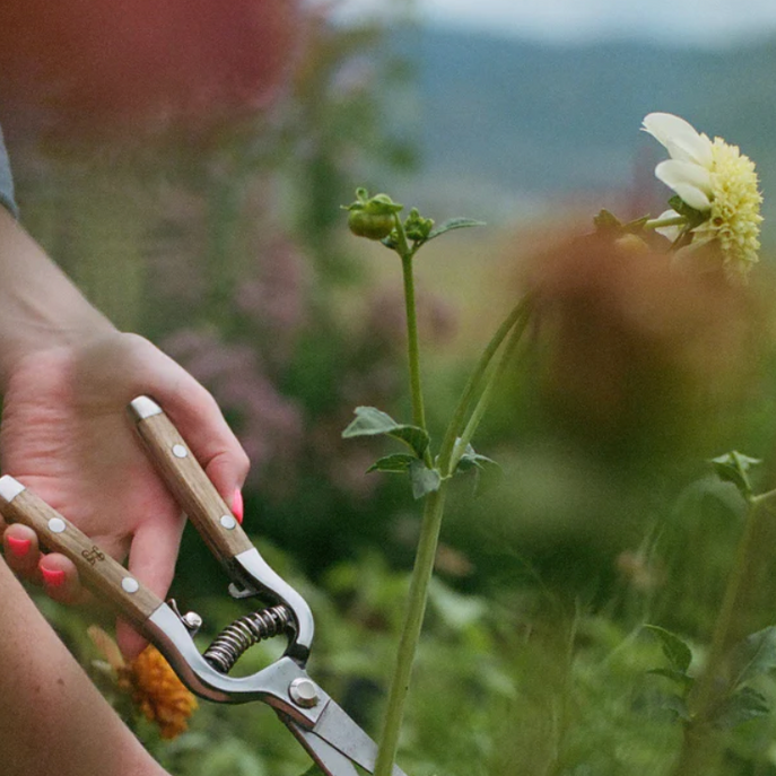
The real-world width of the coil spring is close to 11 millimeters.
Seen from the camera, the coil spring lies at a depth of 648 millimeters.
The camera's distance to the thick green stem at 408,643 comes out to 600 millimeters.
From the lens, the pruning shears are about 639 millimeters away.
